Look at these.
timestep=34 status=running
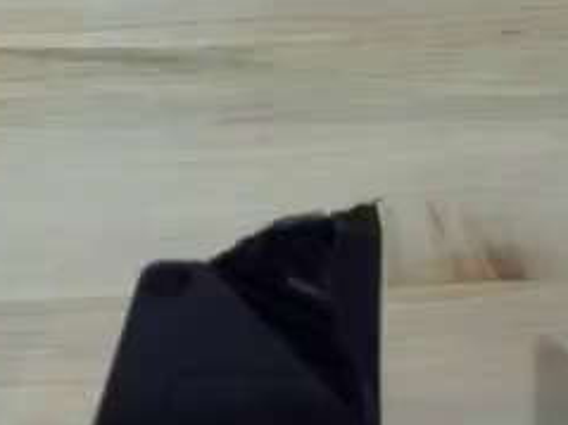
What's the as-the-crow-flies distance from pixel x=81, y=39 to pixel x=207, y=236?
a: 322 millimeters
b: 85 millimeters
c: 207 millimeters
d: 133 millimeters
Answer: d
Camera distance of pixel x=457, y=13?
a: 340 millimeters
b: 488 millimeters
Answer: b
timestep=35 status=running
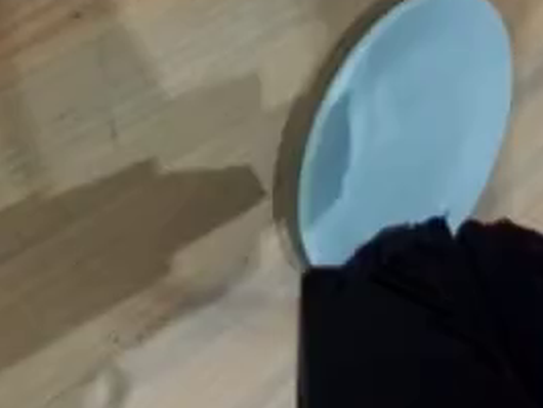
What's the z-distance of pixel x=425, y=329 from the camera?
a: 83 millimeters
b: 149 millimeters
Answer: b
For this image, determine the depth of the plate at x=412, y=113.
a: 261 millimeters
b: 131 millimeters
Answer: a
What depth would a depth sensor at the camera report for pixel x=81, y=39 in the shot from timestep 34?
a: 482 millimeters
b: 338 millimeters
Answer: a
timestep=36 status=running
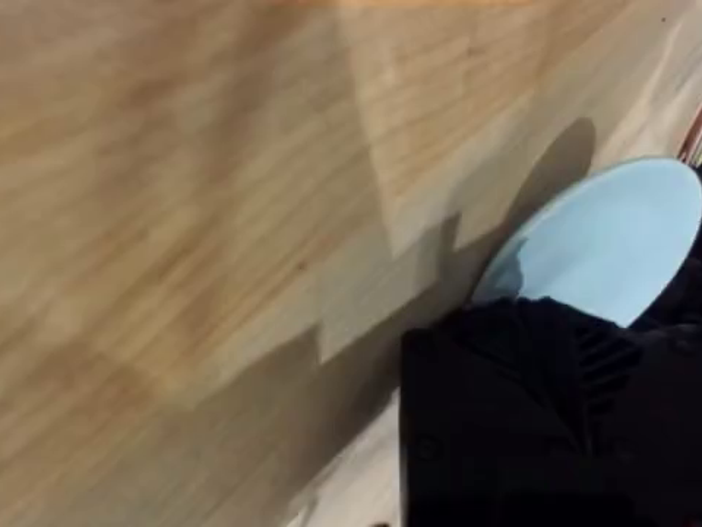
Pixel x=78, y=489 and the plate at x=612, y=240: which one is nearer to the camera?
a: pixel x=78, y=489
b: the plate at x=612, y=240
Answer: a
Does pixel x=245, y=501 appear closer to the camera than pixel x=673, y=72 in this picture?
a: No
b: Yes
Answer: b
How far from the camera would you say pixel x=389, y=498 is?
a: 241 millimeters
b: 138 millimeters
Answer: a
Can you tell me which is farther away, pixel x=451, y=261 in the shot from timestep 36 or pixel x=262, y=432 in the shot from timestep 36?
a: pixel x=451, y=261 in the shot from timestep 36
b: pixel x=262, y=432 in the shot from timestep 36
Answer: a
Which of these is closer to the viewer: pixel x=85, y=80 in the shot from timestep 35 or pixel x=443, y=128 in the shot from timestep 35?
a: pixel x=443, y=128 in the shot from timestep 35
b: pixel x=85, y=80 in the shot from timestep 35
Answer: b
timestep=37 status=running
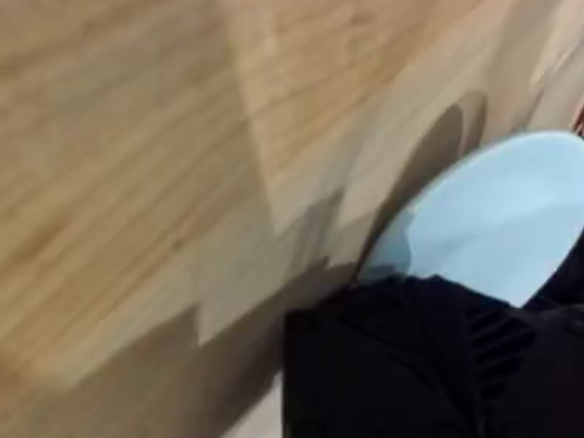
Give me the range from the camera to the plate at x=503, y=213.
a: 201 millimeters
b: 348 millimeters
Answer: a
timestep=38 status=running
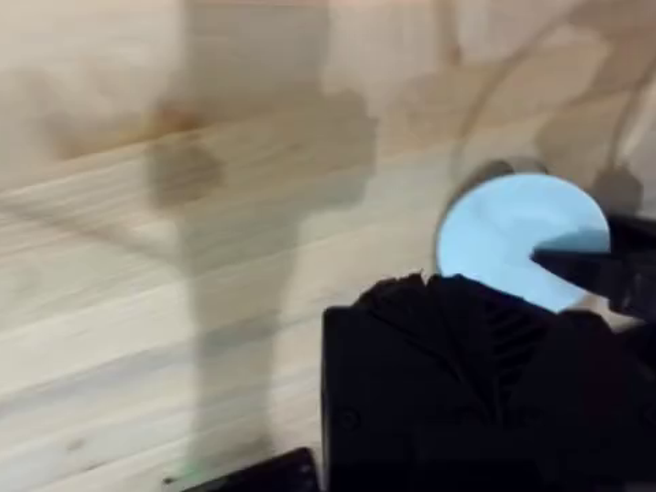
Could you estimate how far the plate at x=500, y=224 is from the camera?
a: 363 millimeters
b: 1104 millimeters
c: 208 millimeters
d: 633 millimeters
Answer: a
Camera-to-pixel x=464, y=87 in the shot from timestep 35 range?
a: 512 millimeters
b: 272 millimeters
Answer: b
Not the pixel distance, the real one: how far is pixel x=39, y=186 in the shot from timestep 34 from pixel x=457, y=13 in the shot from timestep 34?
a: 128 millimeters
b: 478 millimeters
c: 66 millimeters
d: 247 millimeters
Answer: d
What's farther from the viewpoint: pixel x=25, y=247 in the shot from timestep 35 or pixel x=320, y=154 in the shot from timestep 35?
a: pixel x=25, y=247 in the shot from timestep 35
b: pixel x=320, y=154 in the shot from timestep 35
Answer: b
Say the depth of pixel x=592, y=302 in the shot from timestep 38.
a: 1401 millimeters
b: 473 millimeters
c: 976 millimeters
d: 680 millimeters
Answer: b
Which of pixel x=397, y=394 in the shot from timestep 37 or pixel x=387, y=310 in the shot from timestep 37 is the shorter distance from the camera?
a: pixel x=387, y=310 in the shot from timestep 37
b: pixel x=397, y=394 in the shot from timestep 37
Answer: b
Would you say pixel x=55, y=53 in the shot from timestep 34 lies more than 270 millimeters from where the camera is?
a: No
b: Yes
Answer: b
